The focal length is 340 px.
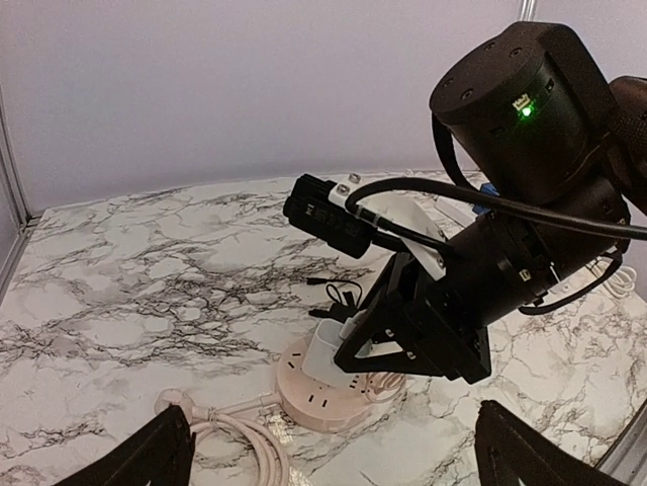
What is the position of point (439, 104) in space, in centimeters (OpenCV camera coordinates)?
(4.6, -6.1, 13.1)

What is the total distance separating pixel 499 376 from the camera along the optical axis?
1.158 ft

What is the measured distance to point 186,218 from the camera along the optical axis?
0.540 meters

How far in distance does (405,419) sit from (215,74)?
619mm

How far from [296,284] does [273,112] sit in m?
0.377

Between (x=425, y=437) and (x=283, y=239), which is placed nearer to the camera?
(x=425, y=437)

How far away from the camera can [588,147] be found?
111 millimetres

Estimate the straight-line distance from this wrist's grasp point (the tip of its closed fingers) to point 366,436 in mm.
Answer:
229

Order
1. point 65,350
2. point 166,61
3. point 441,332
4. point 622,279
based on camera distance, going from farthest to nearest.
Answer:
point 622,279 → point 166,61 → point 65,350 → point 441,332

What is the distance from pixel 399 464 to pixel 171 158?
0.630 metres

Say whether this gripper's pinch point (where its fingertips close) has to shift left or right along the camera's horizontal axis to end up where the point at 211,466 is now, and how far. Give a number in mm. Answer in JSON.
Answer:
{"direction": "left", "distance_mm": 103}

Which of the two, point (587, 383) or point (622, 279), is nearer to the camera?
point (587, 383)

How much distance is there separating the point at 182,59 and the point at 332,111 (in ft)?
1.065

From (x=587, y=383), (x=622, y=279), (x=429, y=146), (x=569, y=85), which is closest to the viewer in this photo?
(x=569, y=85)

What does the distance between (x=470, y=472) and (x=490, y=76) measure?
0.321 meters

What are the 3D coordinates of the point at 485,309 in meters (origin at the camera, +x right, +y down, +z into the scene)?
(0.084, 0.032, 0.170)

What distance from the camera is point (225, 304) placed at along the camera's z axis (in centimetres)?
40.0

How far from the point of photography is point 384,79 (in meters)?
0.682

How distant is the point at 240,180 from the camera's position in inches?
27.15

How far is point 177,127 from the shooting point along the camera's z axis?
0.578 meters

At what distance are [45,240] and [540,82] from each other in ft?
2.149

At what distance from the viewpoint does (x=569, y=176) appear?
115mm

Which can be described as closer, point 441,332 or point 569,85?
point 569,85

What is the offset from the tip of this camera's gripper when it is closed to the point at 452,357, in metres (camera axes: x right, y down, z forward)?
(0.062, 0.003, 0.071)

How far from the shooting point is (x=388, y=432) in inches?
11.43

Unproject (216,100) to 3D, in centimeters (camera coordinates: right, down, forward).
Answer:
(-21.4, -28.1, 58.0)

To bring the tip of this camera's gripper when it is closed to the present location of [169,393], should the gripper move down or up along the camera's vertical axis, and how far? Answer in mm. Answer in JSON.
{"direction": "down", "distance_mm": 72}
